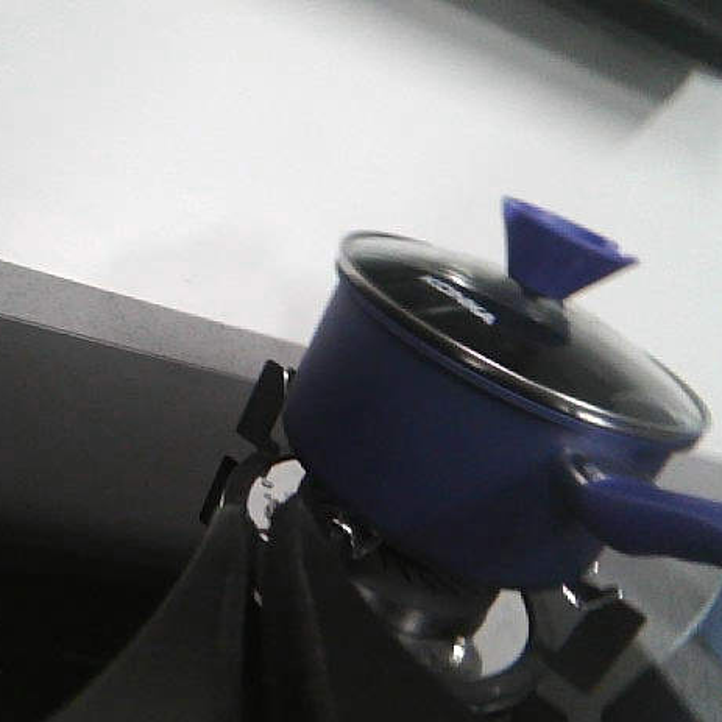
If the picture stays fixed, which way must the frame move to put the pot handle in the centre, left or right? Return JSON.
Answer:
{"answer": "right"}
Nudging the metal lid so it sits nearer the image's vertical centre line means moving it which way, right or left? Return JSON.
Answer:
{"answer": "left"}
